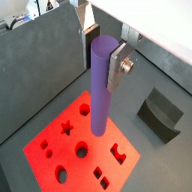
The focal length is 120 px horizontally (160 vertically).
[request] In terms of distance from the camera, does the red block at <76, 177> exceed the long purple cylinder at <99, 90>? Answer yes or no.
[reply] yes
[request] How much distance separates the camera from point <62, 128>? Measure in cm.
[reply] Seen from the camera, point <62, 128> lies at a depth of 34.6 cm.
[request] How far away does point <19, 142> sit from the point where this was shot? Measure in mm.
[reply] From the viewpoint of this photo, point <19, 142> is 370 mm away.
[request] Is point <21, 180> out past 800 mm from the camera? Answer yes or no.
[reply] no
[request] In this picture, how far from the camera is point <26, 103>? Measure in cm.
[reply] The camera sees point <26, 103> at a depth of 39.2 cm.
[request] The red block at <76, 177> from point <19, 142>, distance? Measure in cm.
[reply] distance from the red block at <76, 177> to point <19, 142> is roughly 21.0 cm
